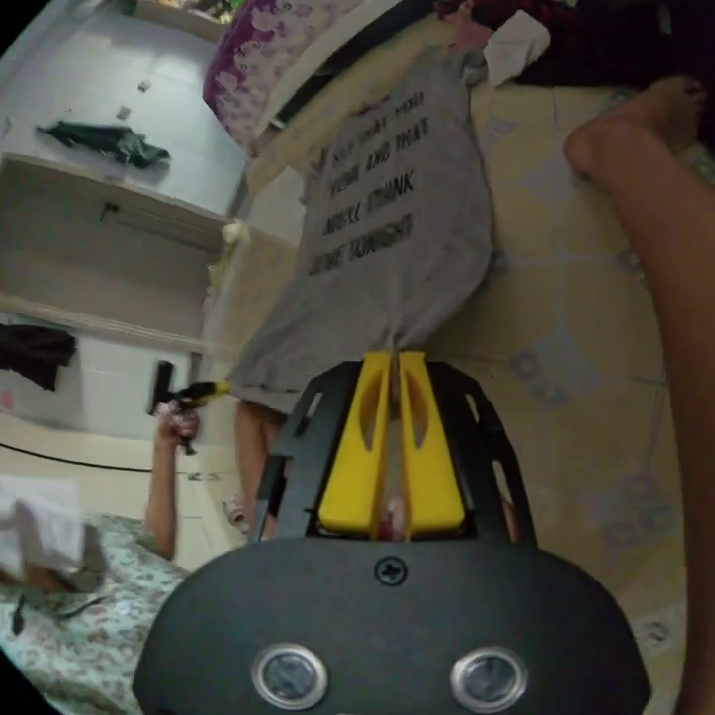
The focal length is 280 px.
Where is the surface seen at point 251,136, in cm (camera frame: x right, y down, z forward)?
(-53.2, -101.3, 101.1)

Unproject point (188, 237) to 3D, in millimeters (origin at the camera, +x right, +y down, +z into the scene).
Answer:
(-1433, -969, 1967)

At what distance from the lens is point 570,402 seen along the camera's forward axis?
211 mm

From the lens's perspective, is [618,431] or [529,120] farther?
[529,120]

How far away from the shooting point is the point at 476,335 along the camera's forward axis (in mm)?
300

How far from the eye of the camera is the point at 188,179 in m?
1.649

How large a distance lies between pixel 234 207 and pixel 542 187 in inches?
89.66

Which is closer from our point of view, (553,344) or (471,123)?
(553,344)

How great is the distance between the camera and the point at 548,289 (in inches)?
9.33

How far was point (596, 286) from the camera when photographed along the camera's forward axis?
19.5cm

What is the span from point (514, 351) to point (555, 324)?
0.052m

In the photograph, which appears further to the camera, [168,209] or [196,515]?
[168,209]

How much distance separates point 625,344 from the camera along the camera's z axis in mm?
172

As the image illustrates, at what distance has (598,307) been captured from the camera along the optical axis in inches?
7.64

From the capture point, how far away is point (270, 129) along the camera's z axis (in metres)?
0.982

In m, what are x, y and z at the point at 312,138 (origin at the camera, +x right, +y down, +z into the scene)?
(-0.196, -0.820, 0.856)

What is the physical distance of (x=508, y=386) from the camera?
10.36 inches

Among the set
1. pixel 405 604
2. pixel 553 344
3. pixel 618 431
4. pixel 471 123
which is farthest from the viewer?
pixel 471 123

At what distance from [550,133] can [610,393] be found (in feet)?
1.108

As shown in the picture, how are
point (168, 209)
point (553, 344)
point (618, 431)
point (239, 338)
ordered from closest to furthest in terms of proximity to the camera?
point (618, 431) < point (553, 344) < point (239, 338) < point (168, 209)

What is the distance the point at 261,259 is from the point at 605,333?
1.159 meters

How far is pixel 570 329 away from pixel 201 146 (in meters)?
2.587

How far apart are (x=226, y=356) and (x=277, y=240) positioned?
678mm
